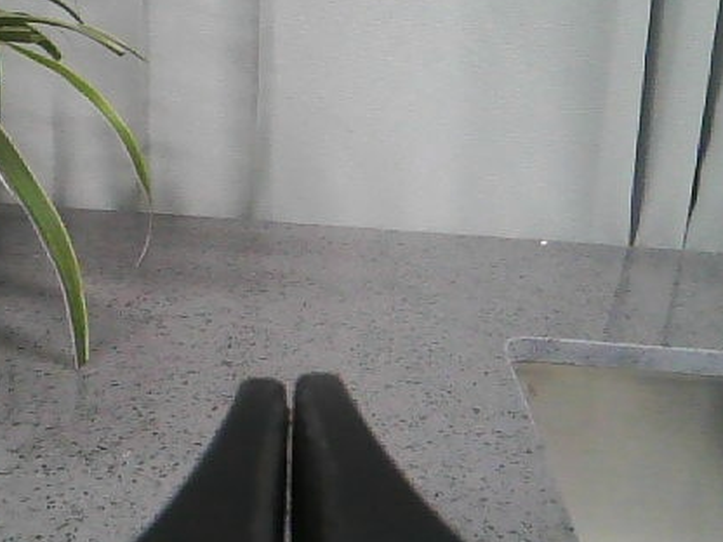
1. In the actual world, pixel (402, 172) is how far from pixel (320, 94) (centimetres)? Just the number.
9
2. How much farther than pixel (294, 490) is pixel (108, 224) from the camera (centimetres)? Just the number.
53
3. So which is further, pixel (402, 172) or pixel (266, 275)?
pixel (402, 172)
